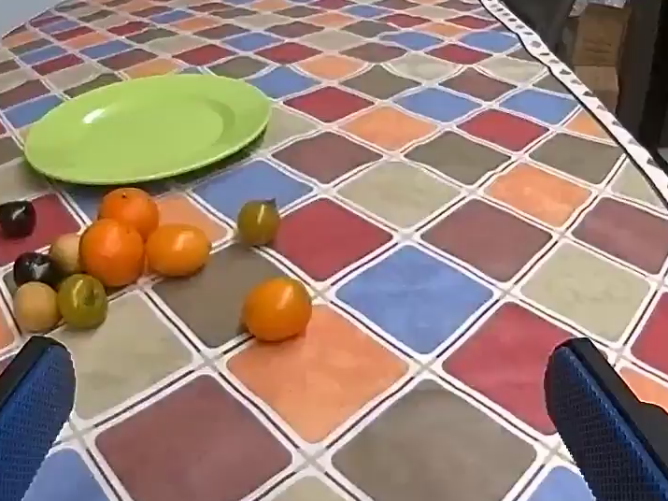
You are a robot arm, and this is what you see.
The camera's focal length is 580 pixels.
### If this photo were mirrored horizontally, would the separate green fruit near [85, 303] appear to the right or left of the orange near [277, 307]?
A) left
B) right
B

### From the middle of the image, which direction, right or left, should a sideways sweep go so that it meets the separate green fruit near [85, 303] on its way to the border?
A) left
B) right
A

